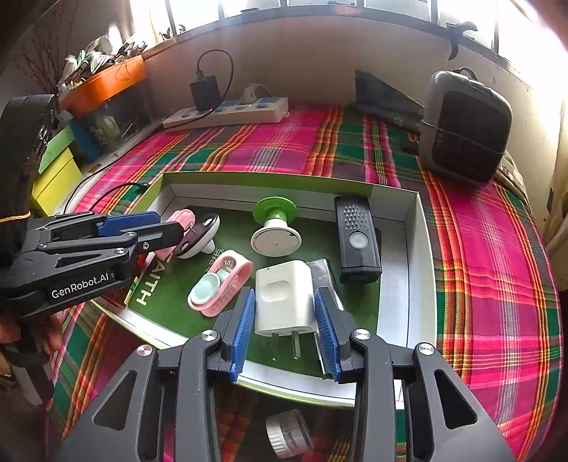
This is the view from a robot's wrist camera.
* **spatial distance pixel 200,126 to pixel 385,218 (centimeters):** 36
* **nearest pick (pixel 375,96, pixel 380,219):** pixel 380,219
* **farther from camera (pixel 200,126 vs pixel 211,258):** pixel 200,126
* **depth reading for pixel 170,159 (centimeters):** 29
